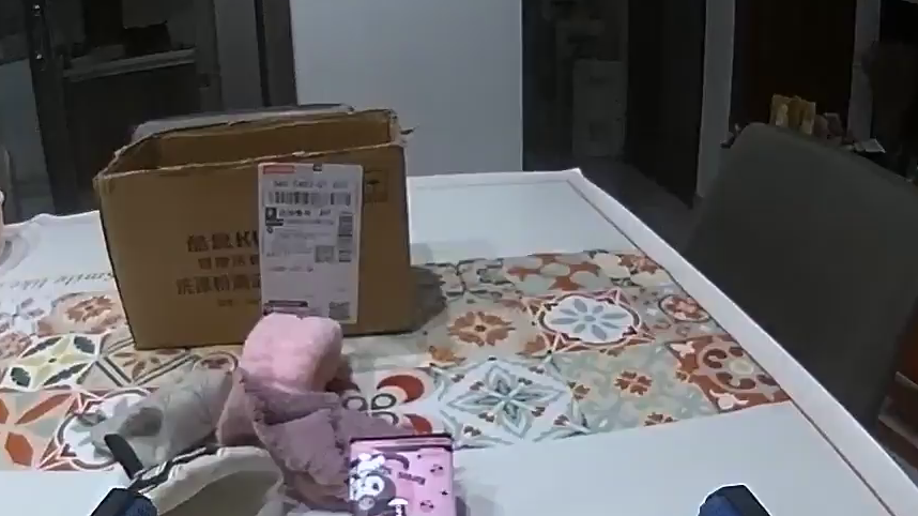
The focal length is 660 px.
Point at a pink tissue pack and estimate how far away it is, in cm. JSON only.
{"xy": [401, 497], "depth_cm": 30.1}
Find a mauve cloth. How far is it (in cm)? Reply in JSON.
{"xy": [306, 429], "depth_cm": 34.0}
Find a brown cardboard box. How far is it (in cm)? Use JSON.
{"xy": [181, 222], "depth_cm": 45.4}
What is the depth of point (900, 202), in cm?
43.5
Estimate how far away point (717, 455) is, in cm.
36.6
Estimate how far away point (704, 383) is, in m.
0.435
